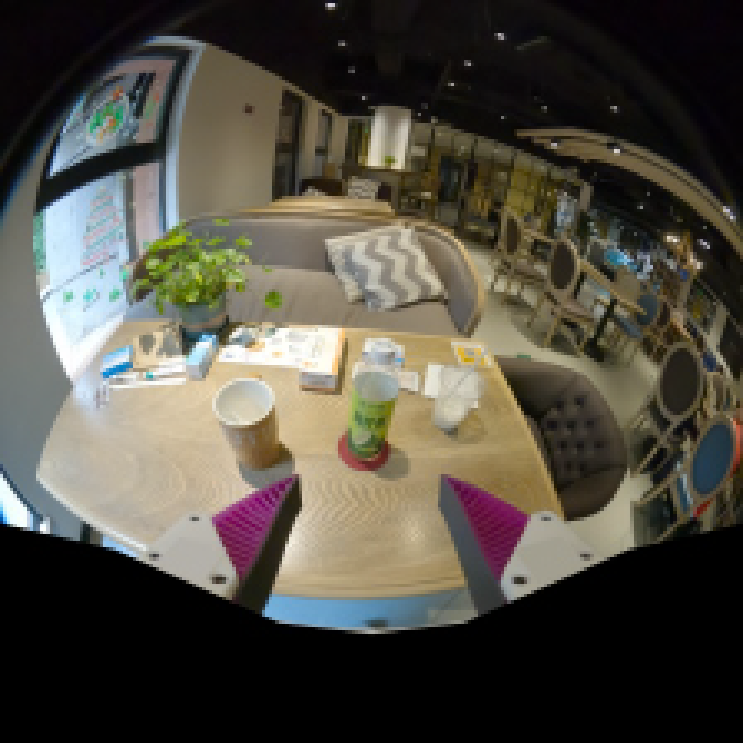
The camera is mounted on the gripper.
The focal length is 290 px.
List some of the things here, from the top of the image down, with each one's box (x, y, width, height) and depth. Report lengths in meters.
- gray sofa: [126, 209, 358, 126], 1.411 m
- wooden chair: [491, 212, 56, 90], 2.582 m
- green potted plant: [133, 222, 149, 116], 0.522 m
- gray chevron pillow: [345, 229, 103, 83], 1.303 m
- wooden chair: [527, 239, 67, 113], 1.884 m
- white and orange box: [299, 328, 46, 63], 0.557 m
- blue and white box: [186, 335, 33, 46], 0.569 m
- gray tufted armchair: [498, 358, 129, 163], 0.707 m
- clear plastic cup: [431, 365, 53, 66], 0.502 m
- green cup: [348, 368, 50, 93], 0.369 m
- brown paper cup: [212, 378, 67, 93], 0.417 m
- red round coaster: [338, 431, 50, 40], 0.476 m

